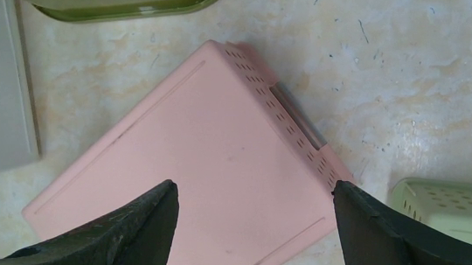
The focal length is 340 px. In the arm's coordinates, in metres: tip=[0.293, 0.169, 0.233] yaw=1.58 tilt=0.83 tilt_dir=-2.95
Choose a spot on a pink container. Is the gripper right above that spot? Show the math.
Pink container: at (212, 130)
Going straight down, the gripper lands at: (293, 155)
Error right in the picture ≈ -0.069 m
Error up in the picture ≈ 0.021 m
Picture right, in the arm's axes = (cos(yaw), sin(yaw)) = (cos(1.58), sin(1.58)) = (-0.009, 1.000)
Picture up, in the arm's axes = (-sin(yaw), cos(yaw)) = (-1.000, -0.009)
Move = error right × picture right + error up × picture up = -0.069 × (-0.009, 1.000) + 0.021 × (-1.000, -0.009) = (-0.020, -0.069) m
New position = tip + move = (0.293, 0.169) + (-0.020, -0.069) = (0.273, 0.100) m
Distance to move = √((-0.020)² + (-0.069)²) = 0.072 m
Lined up (within 0.02 m)? 0.072 ≥ 0.02, so no
